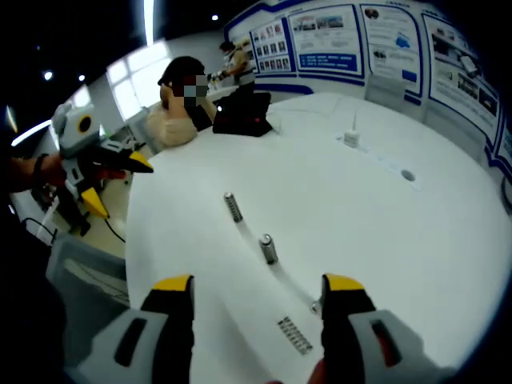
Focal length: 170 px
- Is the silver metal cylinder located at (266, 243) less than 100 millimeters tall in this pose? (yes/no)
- yes
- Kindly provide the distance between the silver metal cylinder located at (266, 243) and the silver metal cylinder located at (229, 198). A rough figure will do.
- about 93 millimeters
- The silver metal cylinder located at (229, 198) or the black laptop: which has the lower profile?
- the silver metal cylinder
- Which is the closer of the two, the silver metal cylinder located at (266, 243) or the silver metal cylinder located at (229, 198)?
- the silver metal cylinder located at (266, 243)
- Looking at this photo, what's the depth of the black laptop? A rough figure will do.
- about 497 millimeters
